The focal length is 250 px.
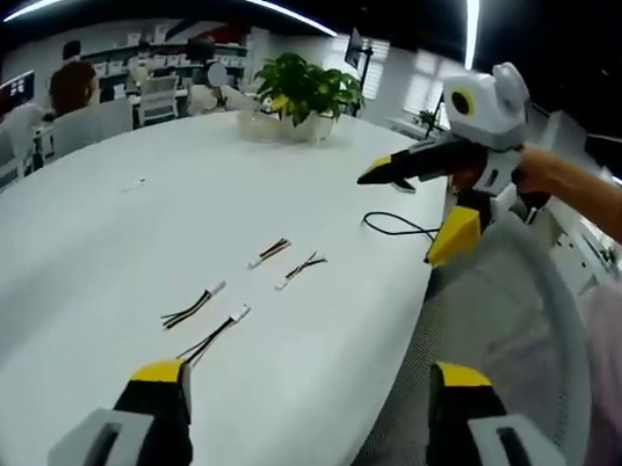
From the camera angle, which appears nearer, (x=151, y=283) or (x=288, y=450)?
(x=288, y=450)

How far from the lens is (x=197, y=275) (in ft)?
0.923

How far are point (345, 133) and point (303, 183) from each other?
74.6cm

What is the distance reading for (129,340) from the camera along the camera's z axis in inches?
7.34

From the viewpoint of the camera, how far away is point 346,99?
2.434ft

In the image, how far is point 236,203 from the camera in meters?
0.434

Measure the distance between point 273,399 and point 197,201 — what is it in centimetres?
36.1

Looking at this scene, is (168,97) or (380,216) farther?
(168,97)

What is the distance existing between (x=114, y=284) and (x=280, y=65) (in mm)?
799

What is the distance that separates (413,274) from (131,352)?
1.306 ft

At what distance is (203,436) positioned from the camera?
0.447ft

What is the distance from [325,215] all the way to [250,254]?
0.589 ft

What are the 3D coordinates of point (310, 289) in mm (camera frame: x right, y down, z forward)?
(-1, 70, 302)

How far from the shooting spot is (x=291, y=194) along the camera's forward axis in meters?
0.498

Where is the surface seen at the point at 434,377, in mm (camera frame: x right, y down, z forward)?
(55, 64, 85)

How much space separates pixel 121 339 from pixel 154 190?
0.332 metres

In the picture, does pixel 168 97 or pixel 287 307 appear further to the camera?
pixel 168 97

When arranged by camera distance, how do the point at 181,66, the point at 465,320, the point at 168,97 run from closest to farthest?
the point at 465,320 → the point at 168,97 → the point at 181,66

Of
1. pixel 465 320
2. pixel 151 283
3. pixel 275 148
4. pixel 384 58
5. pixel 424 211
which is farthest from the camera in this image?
pixel 384 58

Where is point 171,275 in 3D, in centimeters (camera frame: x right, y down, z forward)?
(-17.7, 5.1, 27.1)

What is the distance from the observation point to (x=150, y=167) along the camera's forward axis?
19.91 inches

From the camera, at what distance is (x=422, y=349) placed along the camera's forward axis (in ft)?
0.849

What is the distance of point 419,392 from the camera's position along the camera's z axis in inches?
7.86
